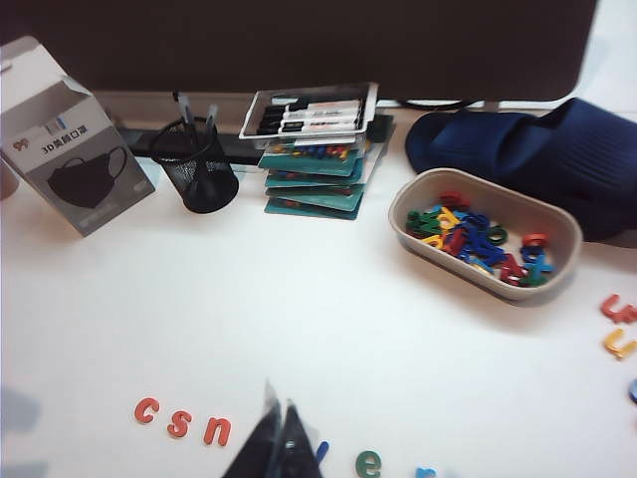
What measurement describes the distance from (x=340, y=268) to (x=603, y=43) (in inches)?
22.00

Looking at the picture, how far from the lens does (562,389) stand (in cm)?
40.5

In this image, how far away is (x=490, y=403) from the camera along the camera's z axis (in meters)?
0.409

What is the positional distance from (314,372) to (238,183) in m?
0.316

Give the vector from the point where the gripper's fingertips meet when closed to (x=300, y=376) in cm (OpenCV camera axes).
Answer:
(-1.6, 10.4, 36.3)

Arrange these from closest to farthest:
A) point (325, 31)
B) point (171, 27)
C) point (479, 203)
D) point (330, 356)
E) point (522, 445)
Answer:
point (522, 445) → point (330, 356) → point (479, 203) → point (325, 31) → point (171, 27)

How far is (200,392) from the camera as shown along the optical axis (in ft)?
1.539

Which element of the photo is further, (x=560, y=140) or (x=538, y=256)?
(x=538, y=256)

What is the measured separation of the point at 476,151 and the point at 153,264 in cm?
42.6

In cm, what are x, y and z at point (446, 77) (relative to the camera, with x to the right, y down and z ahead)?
(16.6, -21.8, 61.6)

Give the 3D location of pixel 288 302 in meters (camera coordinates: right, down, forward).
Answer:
(-0.041, 0.074, 0.517)

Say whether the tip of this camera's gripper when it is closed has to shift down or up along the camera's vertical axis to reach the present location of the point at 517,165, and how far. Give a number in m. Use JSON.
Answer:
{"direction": "up", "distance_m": 0.115}

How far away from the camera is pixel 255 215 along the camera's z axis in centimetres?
61.5

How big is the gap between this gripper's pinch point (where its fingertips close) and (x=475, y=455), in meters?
0.354

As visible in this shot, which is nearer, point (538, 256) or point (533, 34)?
point (538, 256)

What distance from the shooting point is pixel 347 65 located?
2.103 feet

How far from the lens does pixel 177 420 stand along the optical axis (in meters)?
0.453

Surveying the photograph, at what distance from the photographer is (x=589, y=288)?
0.459 meters

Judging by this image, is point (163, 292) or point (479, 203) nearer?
point (479, 203)

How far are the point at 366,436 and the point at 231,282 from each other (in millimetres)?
241

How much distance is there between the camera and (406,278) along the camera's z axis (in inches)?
19.95

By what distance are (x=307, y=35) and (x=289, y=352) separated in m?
0.422

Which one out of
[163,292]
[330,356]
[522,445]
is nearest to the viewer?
[522,445]

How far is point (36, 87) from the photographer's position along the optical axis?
59.9cm

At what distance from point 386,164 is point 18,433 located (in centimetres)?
53.6

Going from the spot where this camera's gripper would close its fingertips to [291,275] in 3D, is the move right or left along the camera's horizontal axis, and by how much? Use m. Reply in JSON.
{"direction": "left", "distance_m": 0.031}

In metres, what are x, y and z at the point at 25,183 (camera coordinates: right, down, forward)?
(-0.502, -0.091, 0.764)
